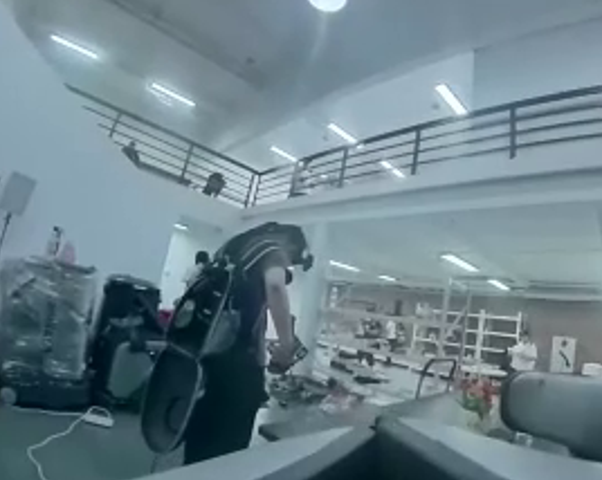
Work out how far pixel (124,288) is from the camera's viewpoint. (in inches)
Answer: 132.0 in
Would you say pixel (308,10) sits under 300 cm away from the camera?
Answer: No
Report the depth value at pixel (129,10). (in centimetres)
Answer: 582.4 cm
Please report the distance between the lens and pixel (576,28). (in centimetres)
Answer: 289.2 cm
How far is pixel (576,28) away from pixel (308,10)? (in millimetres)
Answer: 4116 mm
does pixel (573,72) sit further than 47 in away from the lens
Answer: Yes
